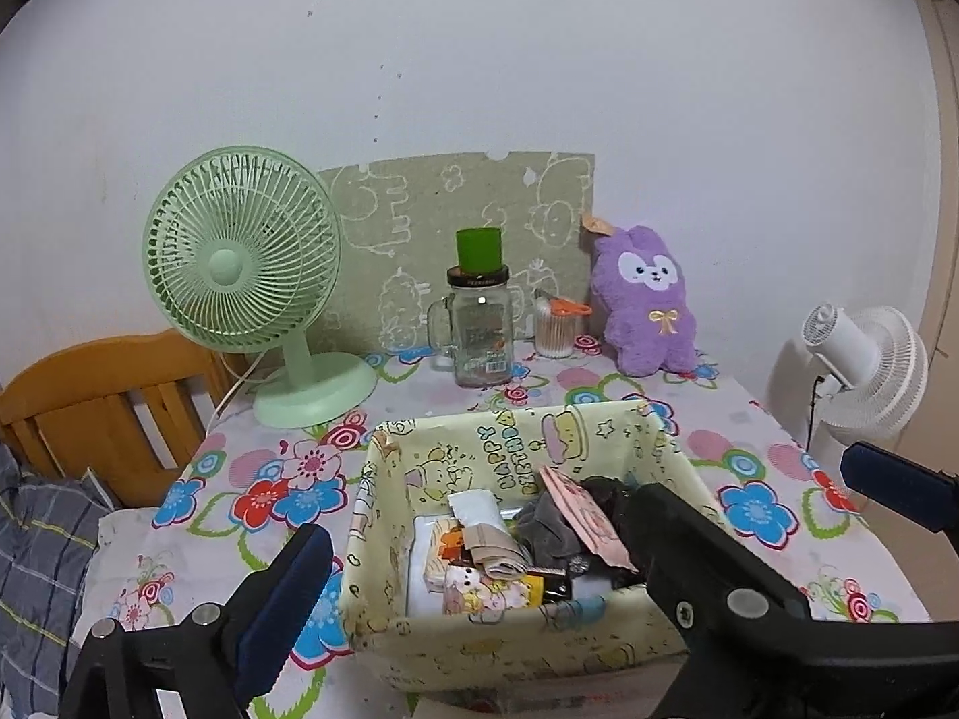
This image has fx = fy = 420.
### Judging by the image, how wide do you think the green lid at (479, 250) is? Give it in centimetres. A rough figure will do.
The estimated width of the green lid at (479, 250) is 5 cm.

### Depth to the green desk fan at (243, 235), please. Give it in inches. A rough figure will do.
The distance from the camera to the green desk fan at (243, 235) is 12 in.

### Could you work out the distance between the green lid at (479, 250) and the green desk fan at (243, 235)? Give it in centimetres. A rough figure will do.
Going straight from the green lid at (479, 250) to the green desk fan at (243, 235) covers 25 cm.

